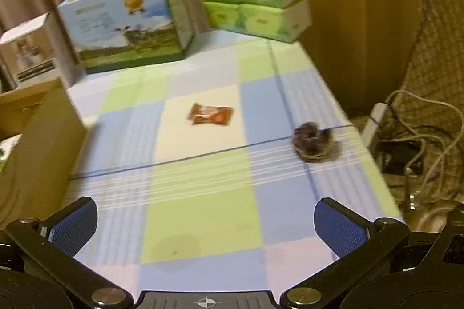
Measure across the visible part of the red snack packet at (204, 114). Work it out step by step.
Actual span ≈ 7.3 cm
Endpoints: (188, 113), (231, 118)
Apparent span = √((231 - 188)² + (118 - 113)²) = 43 px
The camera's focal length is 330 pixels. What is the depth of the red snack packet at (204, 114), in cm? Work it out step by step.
Distance from the camera = focal length · actual span / apparent span = 330 · 7.3 / 43 = 56.0 cm
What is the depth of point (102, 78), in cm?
80.2
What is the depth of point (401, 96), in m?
0.91
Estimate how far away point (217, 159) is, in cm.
49.1
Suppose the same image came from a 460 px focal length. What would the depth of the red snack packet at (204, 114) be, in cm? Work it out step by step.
Distance from the camera = focal length · actual span / apparent span = 460 · 7.3 / 43 = 78.1 cm
